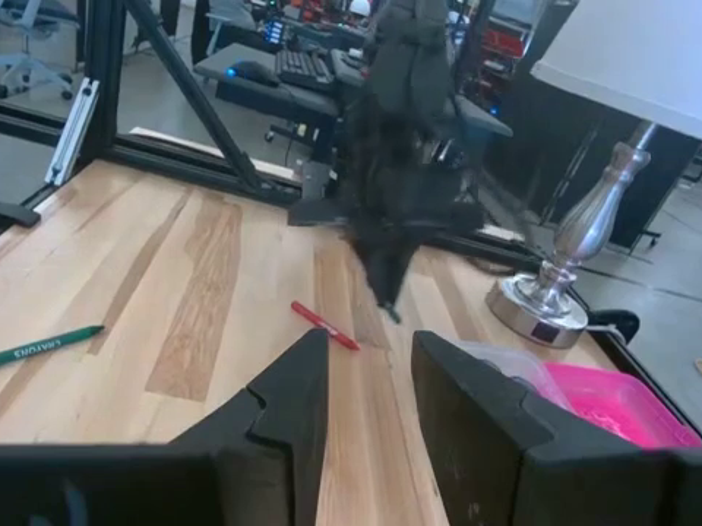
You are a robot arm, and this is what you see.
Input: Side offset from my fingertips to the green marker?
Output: 22.2 cm to the left.
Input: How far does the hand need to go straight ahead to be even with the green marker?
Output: 22.2 cm.
